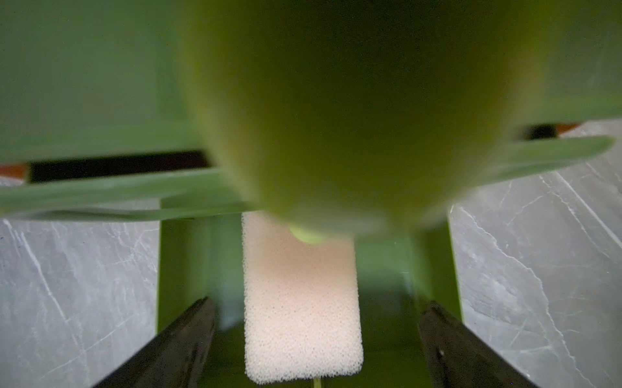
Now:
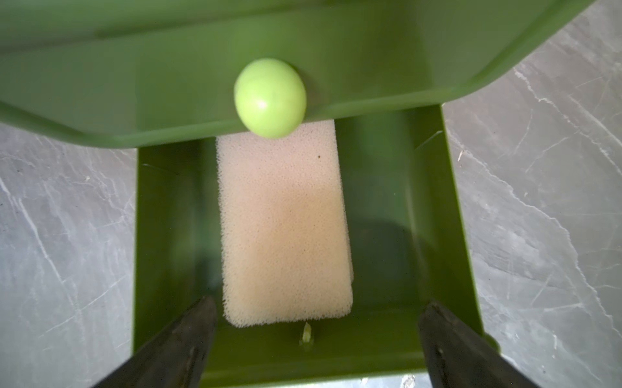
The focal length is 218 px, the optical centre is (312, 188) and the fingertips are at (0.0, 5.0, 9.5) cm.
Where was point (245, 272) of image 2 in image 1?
[266, 331]
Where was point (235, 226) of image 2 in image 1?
[257, 286]
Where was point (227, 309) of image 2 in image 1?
[248, 366]
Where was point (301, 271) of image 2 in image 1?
[317, 330]
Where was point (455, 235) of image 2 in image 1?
[447, 280]
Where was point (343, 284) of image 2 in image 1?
[355, 343]
